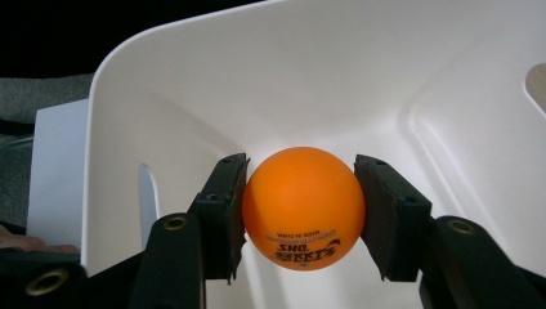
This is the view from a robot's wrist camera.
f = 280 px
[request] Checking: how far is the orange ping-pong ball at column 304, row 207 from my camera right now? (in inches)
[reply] I'd say 3.1 inches.
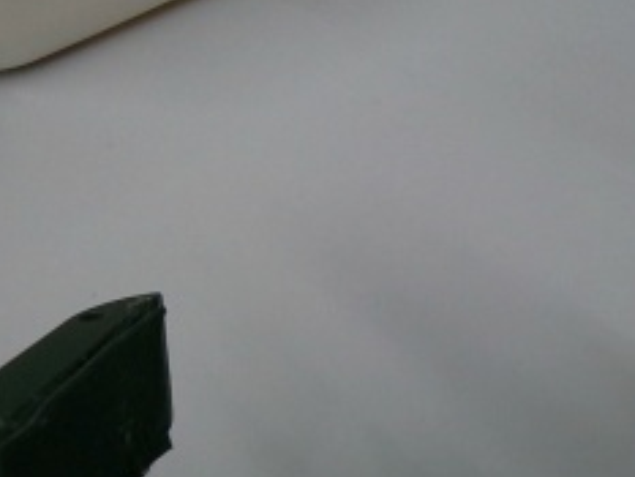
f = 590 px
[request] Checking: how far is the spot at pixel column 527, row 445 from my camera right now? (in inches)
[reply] I'd say 5.4 inches.
